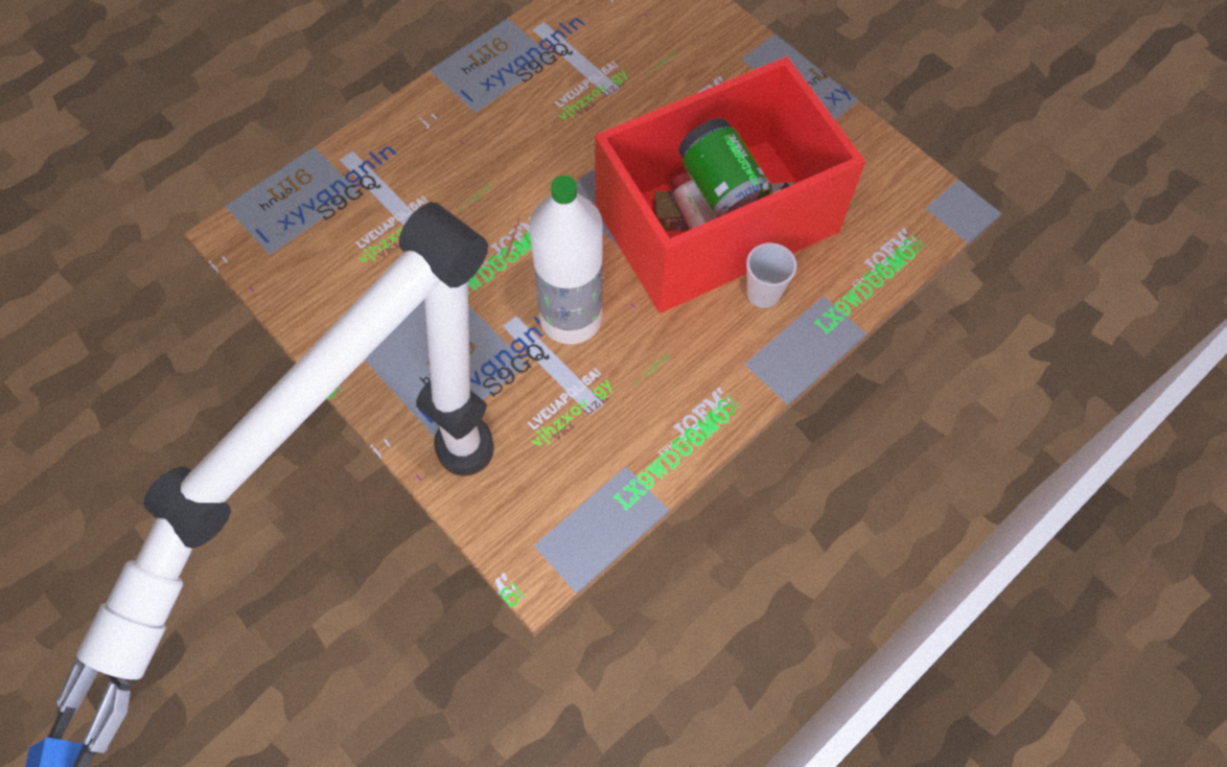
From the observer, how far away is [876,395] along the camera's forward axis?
2.115 meters

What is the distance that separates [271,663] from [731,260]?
110.4 cm

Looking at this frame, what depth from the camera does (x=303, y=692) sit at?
1863mm

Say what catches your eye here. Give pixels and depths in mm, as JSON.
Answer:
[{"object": "bottle", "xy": [567, 263], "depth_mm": 1277}]

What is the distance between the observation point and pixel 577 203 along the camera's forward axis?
1229 millimetres

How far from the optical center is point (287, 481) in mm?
2026

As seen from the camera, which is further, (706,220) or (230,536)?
(230,536)

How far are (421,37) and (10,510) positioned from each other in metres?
1.348

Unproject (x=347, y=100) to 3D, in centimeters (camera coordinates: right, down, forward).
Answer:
(-60.5, -64.4, 241.2)

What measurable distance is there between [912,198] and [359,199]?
820 millimetres

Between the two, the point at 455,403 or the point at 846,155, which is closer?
the point at 455,403

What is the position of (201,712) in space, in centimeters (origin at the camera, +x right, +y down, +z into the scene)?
(-71.7, 57.4, 184.7)

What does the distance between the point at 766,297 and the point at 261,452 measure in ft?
2.362

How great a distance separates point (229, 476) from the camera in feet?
3.463

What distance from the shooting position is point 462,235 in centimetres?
98.4

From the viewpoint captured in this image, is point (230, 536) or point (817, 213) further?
point (230, 536)

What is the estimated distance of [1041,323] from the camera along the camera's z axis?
7.175 ft

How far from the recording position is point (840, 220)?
4.979ft
